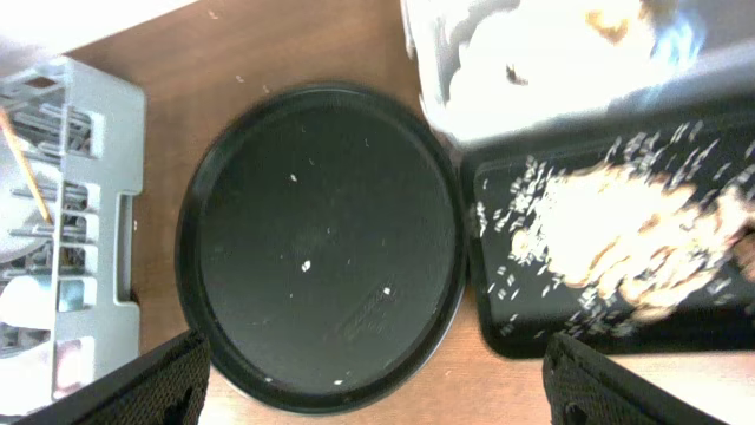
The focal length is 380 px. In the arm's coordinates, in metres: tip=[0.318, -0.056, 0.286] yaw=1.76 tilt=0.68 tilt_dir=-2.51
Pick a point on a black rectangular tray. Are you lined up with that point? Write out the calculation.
Black rectangular tray: pixel (538, 308)
Spot straight below the gripper: (474, 299)
Error right in the picture ≈ 0.056 m
Error up in the picture ≈ -0.008 m
Picture right, in the arm's axes = (cos(yaw), sin(yaw)) = (cos(1.76), sin(1.76)) = (-0.188, 0.982)
Picture up, in the arm's axes = (-sin(yaw), cos(yaw)) = (-0.982, -0.188)
Move = error right × picture right + error up × picture up = 0.056 × (-0.188, 0.982) + (-0.008) × (-0.982, -0.188) = (-0.003, 0.056) m
New position = tip + move = (0.318, -0.056) + (-0.003, 0.056) = (0.315, 0.000) m
Length of the move = √((-0.003)² + 0.056²) = 0.056 m
Lined up (within 0.02 m)? 0.056 ≥ 0.02, so no
